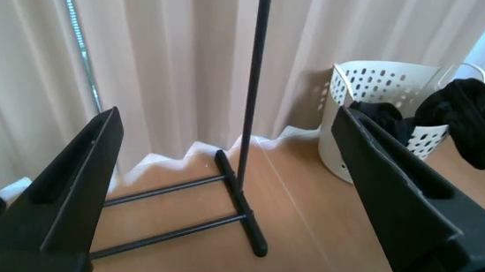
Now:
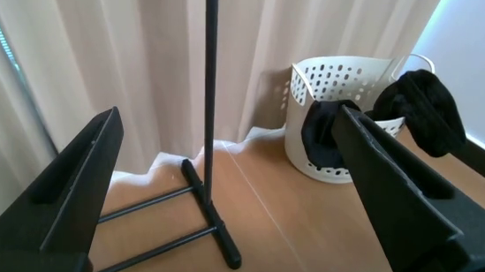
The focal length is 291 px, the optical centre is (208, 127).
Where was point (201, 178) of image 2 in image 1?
[234, 168]
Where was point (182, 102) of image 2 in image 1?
[223, 94]
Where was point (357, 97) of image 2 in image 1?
[398, 104]
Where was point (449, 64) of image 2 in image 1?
out of view
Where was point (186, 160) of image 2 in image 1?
[220, 151]
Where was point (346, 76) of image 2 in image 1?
[388, 82]
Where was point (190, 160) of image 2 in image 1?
[224, 151]
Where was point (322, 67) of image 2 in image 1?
[363, 71]
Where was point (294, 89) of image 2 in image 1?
[333, 91]
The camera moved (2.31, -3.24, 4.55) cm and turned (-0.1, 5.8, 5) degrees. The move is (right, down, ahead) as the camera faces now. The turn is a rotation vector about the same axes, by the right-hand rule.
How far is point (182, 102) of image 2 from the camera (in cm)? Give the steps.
In image 1: (223, 94)
Lens distortion: small
Corrected for the turn = (223, 94) rotated by (0.1, -5.8, -5) degrees = (191, 94)
Parallax in x = 191 - 182 = 9 px, too small to triangulate
Depth by eye ≈ 88.4 cm
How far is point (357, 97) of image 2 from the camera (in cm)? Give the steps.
In image 1: (398, 104)
Lens distortion: small
Corrected for the turn = (398, 104) rotated by (0.1, -5.8, -5) degrees = (356, 91)
Parallax in y = 91 - 97 = -6 px, too small to triangulate
Depth by eye ≈ 112.7 cm
